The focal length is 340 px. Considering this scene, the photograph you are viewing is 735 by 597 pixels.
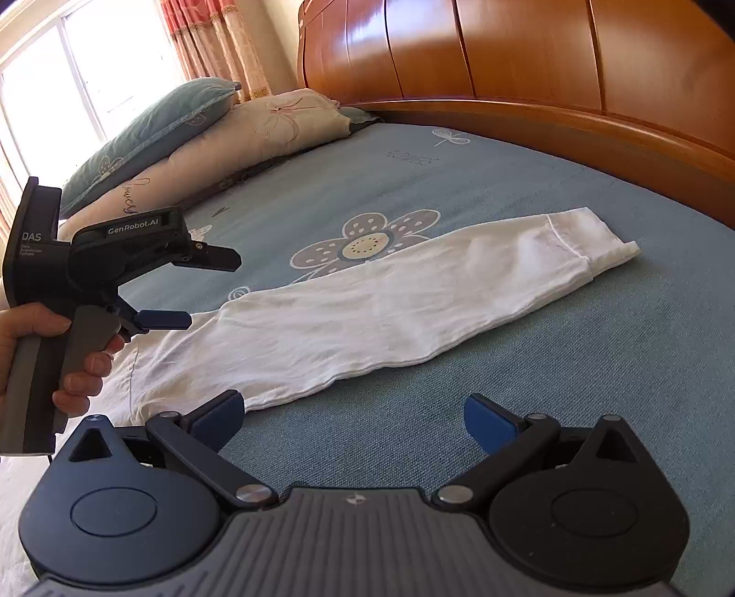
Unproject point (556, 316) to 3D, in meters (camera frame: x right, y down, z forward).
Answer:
(0.124, 0.001, 0.187)

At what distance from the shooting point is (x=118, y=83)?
1556 mm

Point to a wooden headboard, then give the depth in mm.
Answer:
[528,55], 325 mm

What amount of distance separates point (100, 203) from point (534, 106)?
96.6 centimetres

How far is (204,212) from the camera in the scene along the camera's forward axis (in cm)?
67.1

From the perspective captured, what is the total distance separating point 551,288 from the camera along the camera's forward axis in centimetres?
19.6

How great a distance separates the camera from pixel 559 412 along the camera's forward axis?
0.476 feet

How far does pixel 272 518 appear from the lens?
0.164 feet

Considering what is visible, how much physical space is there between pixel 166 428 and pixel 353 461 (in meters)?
0.11

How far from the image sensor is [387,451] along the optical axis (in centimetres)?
16.7

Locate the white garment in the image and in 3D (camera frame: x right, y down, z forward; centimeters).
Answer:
[367, 312], at (0.8, -0.2, 24.9)

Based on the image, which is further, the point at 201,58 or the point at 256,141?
the point at 201,58

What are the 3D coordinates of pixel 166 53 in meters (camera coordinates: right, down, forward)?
(-1.308, -1.804, 1.559)

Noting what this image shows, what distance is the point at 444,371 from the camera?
191 mm

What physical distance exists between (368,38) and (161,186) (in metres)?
0.64

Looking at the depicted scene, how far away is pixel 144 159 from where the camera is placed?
0.72 meters

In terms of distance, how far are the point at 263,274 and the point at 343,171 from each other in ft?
0.94

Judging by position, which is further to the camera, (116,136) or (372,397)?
(116,136)

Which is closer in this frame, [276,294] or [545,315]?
[545,315]
